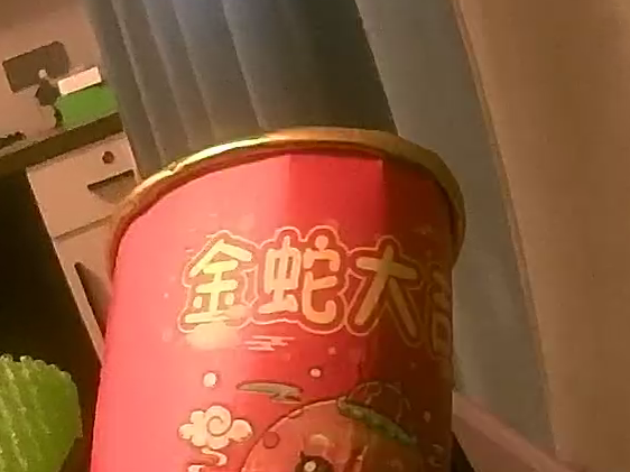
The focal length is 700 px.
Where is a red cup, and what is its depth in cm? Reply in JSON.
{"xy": [276, 385], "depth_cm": 8.5}
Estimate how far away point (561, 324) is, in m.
0.364
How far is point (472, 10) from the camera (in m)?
0.329
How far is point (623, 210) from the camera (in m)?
0.281
